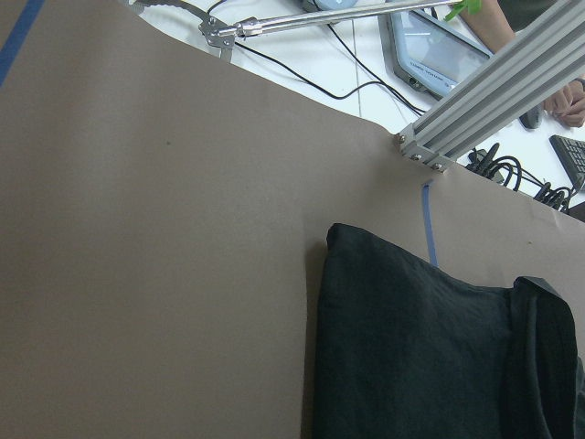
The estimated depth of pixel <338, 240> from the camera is 14 inches.
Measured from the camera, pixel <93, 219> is 11 inches away.
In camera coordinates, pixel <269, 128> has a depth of 16 inches.
